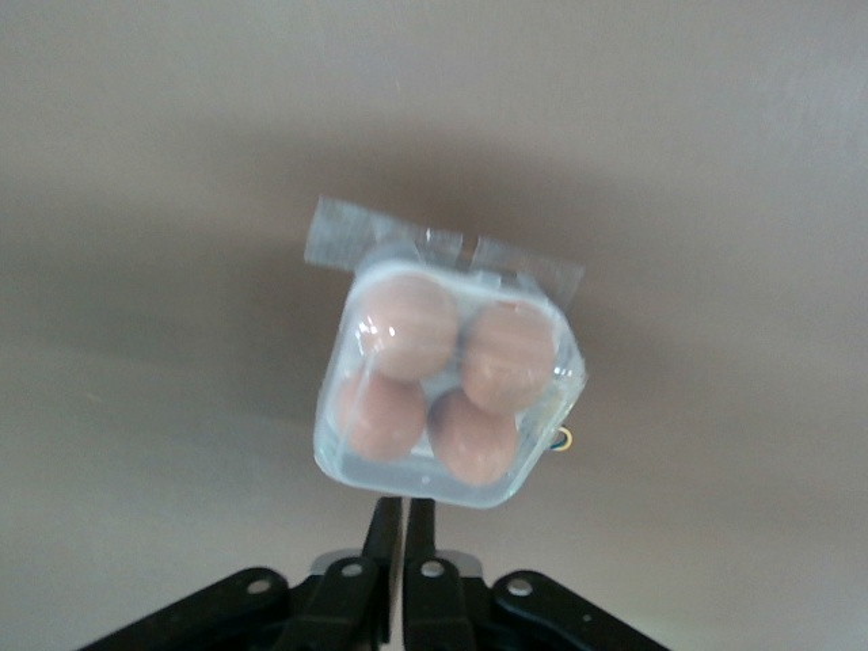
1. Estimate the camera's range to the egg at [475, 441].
24.2 cm
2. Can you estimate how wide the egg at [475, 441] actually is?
4.4 cm
